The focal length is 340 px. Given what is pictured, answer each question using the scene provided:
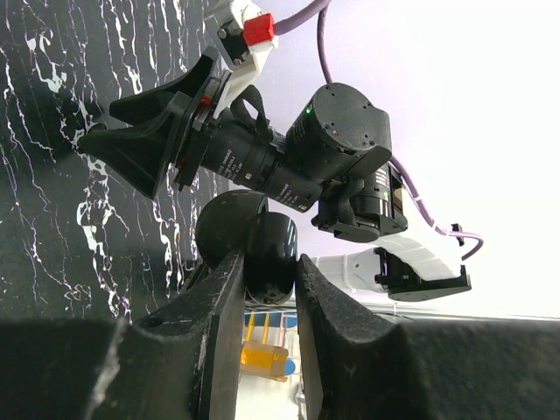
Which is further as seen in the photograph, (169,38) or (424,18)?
(424,18)

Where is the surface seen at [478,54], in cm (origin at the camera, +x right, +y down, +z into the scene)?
(42.5, -32.7, 70.3)

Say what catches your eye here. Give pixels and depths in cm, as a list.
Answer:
- black round case (273, 241): 14.0 cm

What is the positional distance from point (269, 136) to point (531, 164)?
76.9 centimetres

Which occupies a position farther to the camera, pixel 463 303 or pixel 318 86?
pixel 463 303

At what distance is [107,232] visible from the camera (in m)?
0.342

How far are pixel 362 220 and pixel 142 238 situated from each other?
0.262m

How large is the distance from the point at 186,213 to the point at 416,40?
0.588 m

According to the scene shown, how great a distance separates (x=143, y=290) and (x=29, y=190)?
0.214 metres

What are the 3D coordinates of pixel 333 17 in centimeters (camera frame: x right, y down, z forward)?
(12.7, -40.9, 71.5)

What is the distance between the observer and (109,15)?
0.332 meters

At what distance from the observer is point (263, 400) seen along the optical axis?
2.021 meters

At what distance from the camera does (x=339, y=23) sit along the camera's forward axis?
2.351 feet

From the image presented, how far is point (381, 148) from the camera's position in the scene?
25.1 cm

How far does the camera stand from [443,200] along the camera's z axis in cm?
83.4

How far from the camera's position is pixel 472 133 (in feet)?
2.506

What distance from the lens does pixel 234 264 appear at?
0.397 feet

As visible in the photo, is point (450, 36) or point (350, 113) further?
point (450, 36)
